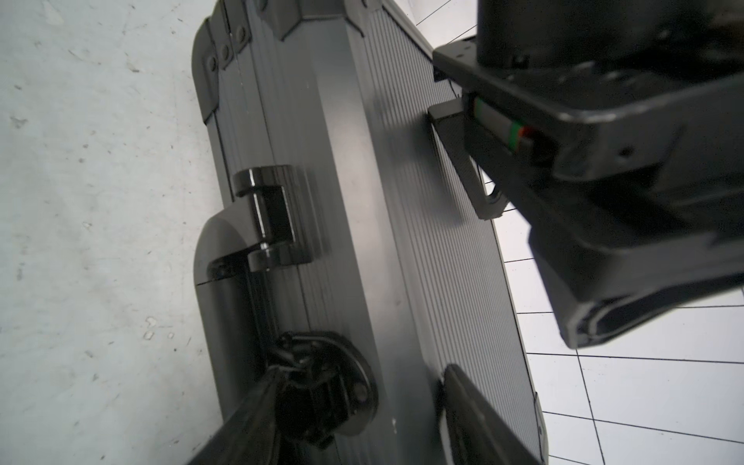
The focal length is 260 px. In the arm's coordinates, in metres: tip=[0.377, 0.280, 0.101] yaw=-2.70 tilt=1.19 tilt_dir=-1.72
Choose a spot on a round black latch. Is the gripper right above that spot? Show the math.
Round black latch: at (326, 382)
Going straight down, the gripper lands at: (378, 383)
Error right in the image ≈ -0.021 m
Error up in the image ≈ 0.001 m
Image right, in the arm's axes = (cos(yaw), sin(yaw)) = (cos(-2.70), sin(-2.70)) = (-0.904, -0.427)
Image up, in the arm's axes = (-sin(yaw), cos(yaw)) = (0.427, -0.904)
Move = error right · image right + error up · image up = -0.021 · (-0.904, -0.427) + 0.001 · (0.427, -0.904) = (0.019, 0.008) m
Goal = tip + move = (0.377, 0.280) + (0.019, 0.008) = (0.396, 0.288) m
Length of the move = √(0.019² + 0.008²) = 0.021 m
Lined up (within 0.02 m)? 0.021 ≥ 0.02, so no
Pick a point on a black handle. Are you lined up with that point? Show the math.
Black handle: at (261, 213)
Going straight down, the gripper lands at: (378, 383)
Error right in the image ≈ -0.045 m
Error up in the image ≈ 0.051 m
Image right, in the arm's axes = (cos(yaw), sin(yaw)) = (cos(-2.70), sin(-2.70)) = (-0.904, -0.427)
Image up, in the arm's axes = (-sin(yaw), cos(yaw)) = (0.427, -0.904)
Move = error right · image right + error up · image up = -0.045 · (-0.904, -0.427) + 0.051 · (0.427, -0.904) = (0.062, -0.027) m
Goal = tip + move = (0.377, 0.280) + (0.062, -0.027) = (0.439, 0.253) m
Length of the move = √(0.062² + (-0.027)²) = 0.068 m
Lined up (within 0.02 m)? 0.068 ≥ 0.02, so no
